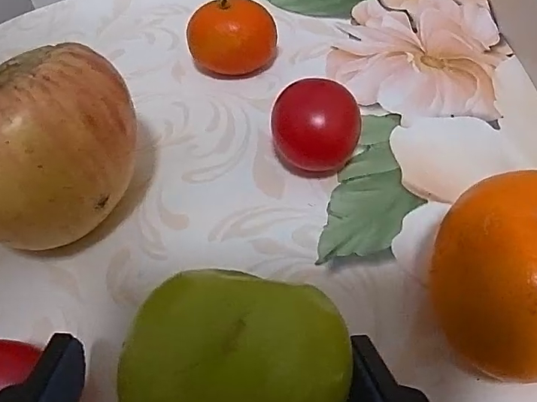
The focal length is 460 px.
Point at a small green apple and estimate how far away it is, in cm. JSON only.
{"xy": [233, 366], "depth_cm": 8.0}
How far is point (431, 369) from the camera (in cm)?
11.3
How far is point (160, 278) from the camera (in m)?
0.15
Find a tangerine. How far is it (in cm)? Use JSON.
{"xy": [529, 268], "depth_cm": 8.3}
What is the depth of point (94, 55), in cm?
13.5
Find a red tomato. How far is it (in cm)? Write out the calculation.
Location: (317, 115)
Edge pixels: (271, 125), (360, 125)
Size in the image = 360 − 271 = 89 px
Actual size ≈ 3.0 cm
Distance from the camera = focal length × actual size / size in the image = 460 × 3.0 / 89 = 15.5 cm
